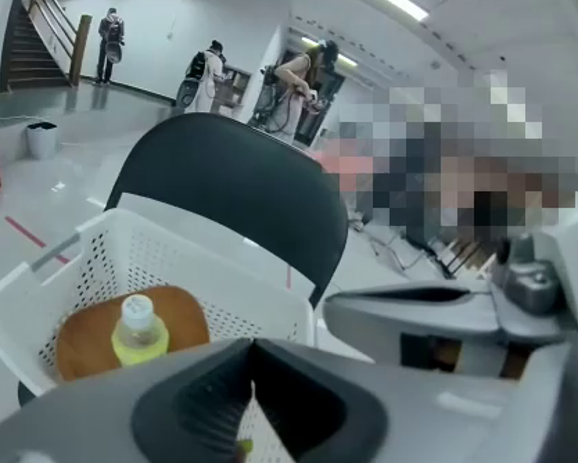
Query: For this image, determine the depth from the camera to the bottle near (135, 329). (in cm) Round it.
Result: 15
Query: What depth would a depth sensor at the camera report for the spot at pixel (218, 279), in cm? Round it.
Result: 31
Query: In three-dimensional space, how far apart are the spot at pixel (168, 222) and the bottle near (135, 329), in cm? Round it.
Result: 25
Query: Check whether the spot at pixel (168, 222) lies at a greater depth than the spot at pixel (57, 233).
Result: nope
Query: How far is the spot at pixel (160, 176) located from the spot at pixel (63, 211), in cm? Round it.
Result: 113
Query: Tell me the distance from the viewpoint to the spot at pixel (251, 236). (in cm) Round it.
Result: 37
